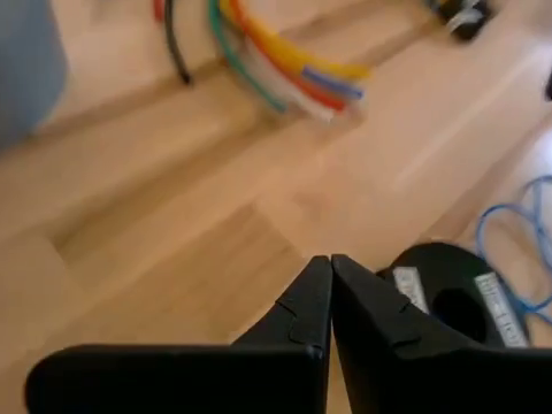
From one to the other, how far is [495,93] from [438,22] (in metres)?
0.077

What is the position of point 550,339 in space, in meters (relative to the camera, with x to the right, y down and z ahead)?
(0.138, 0.067, 0.181)

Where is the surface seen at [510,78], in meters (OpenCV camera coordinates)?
(0.179, -0.098, 0.278)

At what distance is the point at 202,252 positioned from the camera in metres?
0.162

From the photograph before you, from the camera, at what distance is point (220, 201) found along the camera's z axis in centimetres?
17.5

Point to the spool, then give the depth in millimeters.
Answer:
(451,304), 165 millimeters

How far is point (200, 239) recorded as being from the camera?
0.541 feet

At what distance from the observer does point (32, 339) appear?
0.133 meters

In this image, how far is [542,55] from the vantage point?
11.93 inches

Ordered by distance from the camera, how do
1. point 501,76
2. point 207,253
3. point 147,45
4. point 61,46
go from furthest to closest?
point 501,76 → point 147,45 → point 61,46 → point 207,253

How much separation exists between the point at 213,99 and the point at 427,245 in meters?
0.135

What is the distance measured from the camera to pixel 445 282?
164 millimetres

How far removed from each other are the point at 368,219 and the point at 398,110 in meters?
0.085

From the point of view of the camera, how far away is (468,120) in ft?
0.804

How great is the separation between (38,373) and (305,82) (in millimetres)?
213

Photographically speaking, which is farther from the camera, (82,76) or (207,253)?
(82,76)

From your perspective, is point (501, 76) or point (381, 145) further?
point (501, 76)

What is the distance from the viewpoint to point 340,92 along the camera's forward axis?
22.7 cm
